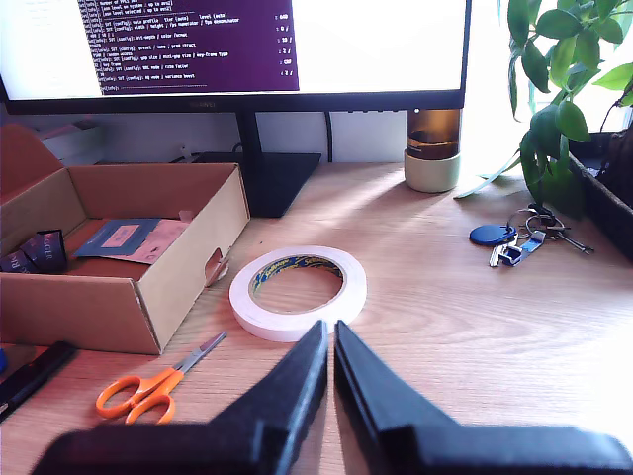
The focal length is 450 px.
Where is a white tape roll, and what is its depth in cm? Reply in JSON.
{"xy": [269, 326], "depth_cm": 35.2}
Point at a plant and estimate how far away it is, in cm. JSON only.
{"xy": [546, 147], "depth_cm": 45.7}
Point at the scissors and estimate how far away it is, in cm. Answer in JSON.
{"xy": [152, 393], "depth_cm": 31.4}
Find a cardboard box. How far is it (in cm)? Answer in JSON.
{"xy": [109, 304], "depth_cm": 31.8}
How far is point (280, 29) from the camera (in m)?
0.450
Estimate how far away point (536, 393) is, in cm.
29.4
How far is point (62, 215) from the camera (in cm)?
52.5
